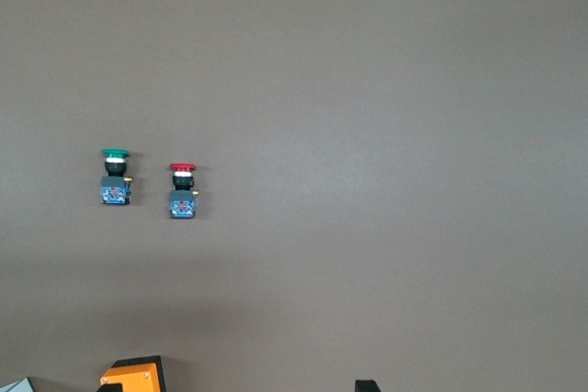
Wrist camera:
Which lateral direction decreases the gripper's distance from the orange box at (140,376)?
Left.
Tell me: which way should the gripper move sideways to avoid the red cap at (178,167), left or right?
Right.
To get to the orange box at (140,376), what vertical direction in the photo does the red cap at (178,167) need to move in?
Down.
